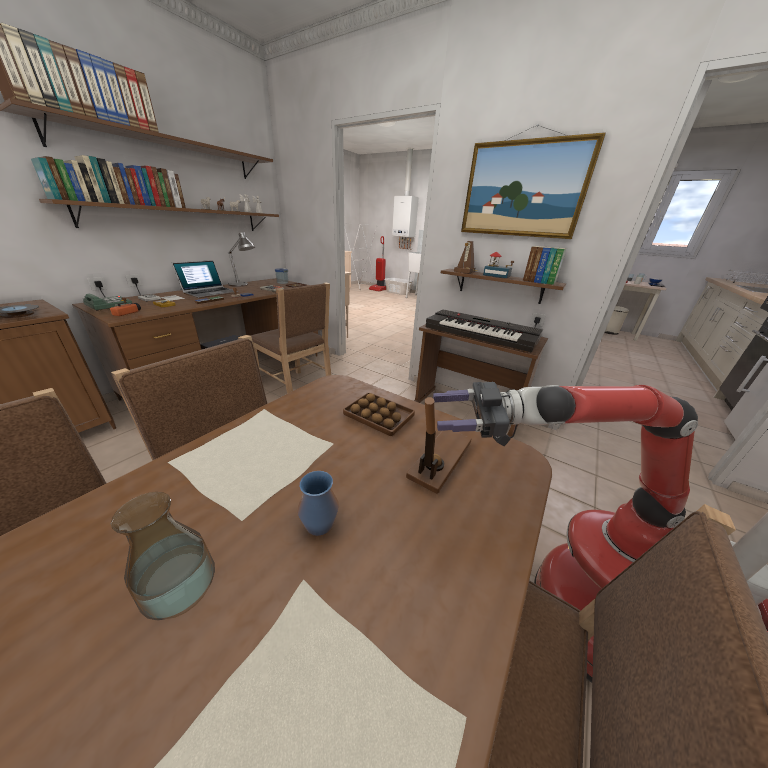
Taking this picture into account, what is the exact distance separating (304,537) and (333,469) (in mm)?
193

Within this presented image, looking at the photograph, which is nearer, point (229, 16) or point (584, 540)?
point (584, 540)

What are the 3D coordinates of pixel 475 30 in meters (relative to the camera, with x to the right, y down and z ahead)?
(0.521, -2.012, 1.672)

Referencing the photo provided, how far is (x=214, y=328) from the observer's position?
279.5 cm

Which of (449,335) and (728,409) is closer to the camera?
(449,335)

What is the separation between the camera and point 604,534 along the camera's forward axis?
3.221ft

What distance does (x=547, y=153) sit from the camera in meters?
1.68

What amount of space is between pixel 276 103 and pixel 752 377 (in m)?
4.60

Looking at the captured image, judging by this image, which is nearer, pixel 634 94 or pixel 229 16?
pixel 634 94

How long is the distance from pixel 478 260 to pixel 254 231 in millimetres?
2136

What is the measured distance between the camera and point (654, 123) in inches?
56.61

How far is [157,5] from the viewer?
1869 millimetres

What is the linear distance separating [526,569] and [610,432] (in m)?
2.25

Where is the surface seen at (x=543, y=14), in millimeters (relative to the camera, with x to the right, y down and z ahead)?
(818, -1895, 1507)

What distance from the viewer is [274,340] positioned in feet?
7.46

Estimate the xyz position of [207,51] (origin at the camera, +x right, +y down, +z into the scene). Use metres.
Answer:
(-1.286, -2.423, 2.141)

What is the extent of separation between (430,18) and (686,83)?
1437mm

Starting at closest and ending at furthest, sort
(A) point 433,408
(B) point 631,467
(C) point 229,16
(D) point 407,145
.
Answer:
(A) point 433,408
(B) point 631,467
(C) point 229,16
(D) point 407,145

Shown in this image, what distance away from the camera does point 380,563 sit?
56.2cm

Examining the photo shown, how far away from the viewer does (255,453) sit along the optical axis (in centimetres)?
80.5

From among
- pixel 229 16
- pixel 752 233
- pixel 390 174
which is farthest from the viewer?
pixel 390 174

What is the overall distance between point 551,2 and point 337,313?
7.830 feet

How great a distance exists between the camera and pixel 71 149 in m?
1.76
